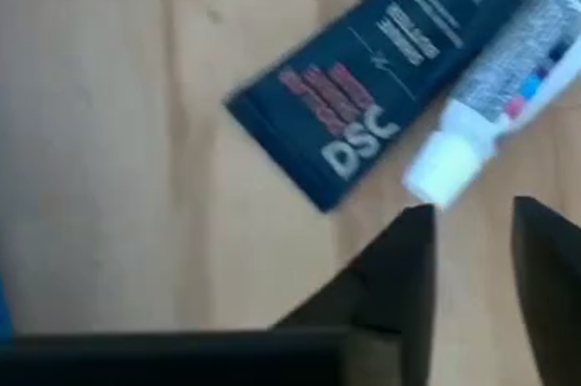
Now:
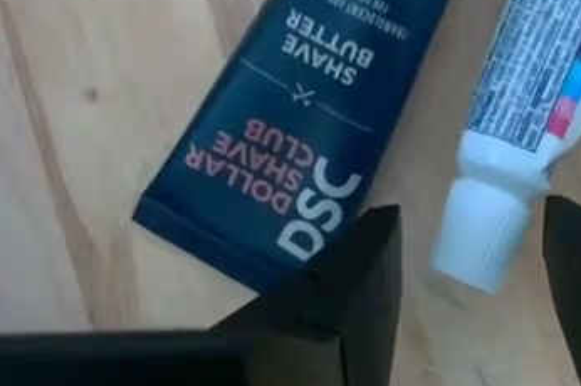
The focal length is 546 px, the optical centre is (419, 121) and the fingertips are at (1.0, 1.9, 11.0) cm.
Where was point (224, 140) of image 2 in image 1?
[314, 71]
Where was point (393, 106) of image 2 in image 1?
[434, 88]
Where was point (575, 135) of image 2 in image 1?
[521, 122]
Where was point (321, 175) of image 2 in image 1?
[371, 117]
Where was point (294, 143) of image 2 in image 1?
[361, 90]
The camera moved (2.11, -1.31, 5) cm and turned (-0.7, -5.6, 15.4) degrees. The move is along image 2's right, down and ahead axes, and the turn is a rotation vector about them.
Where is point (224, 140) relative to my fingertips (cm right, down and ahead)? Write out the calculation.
Match in image 1: (314, 71)
Lens distortion: small
With the camera's turn undone = (314, 71) rotated by (0.7, 5.6, -15.4) degrees = (358, 87)
Shift in x = 358 - 224 = 134 px
Pixels from centre = 358 - 419 = -61 px
Depth = (focal length * move right - pixels from centre * move ahead) / shift = (546 * 2.11 - (-61) * 5) / 134 = (1152.06 - (-305)) / 134 = 1457.06 / 134 = 10.9 cm
Right of the camera = (x - centre x) * depth / focal length = (224 - 419) * 10.9 / 546 = -3.9 cm
Down from the camera = (y - centre y) * depth / focal length = (140 - 121) * 10.9 / 546 = 0.4 cm
From the fingertips = (right, down, depth) - fingertips = (-3.9, 0.4, 10.9) - (1.0, 1.9, 11.0) = (-4.9, -1.5, -0.1) cm
Is that point where the fingertips would close? maybe
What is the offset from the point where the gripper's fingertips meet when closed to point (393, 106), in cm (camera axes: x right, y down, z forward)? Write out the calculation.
Match in image 1: (434, 88)
Lens distortion: small
With the camera's turn undone = (434, 88) rotated by (0.7, 5.6, -15.4) degrees = (477, 71)
Shift in x = 477 - 393 = 84 px
Pixels from centre = 477 - 419 = 58 px
Depth = (focal length * move right - pixels from centre * move ahead) / shift = (546 * 2.11 - 58 * 5) / 84 = (1152.06 - 290) / 84 = 862.06 / 84 = 10.3 cm
Right of the camera = (x - centre x) * depth / focal length = (393 - 419) * 10.3 / 546 = -0.5 cm
Down from the camera = (y - centre y) * depth / focal length = (106 - 121) * 10.3 / 546 = -0.3 cm
From the fingertips = (right, down, depth) - fingertips = (-0.5, -0.3, 10.3) - (1.0, 1.9, 11.0) = (-1.5, -2.2, -0.7) cm
Is that point where the fingertips would close? no
